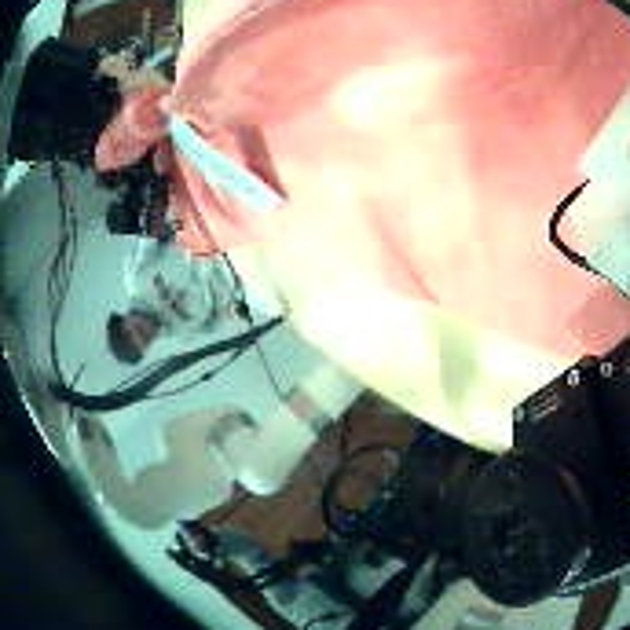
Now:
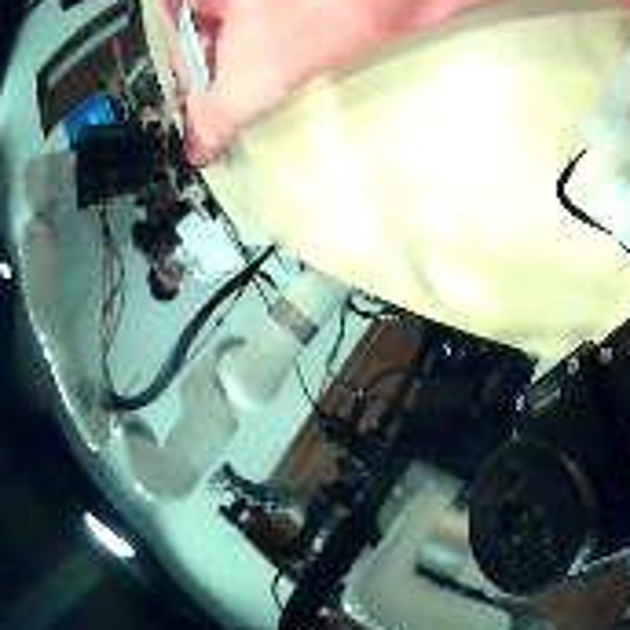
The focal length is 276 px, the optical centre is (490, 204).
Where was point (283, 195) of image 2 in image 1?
[340, 315]
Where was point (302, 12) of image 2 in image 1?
[487, 236]
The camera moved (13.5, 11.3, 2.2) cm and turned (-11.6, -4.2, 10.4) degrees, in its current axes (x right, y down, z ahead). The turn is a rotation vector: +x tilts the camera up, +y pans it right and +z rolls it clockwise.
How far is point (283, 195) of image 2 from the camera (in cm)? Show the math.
Same point in image 1: (340, 315)
Lens distortion: too large to triangulate
Depth by eye ≈ 31.4 cm
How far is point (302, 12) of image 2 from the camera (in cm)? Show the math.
Same point in image 1: (487, 236)
Lens distortion: too large to triangulate
Depth by eye ≈ 13.6 cm
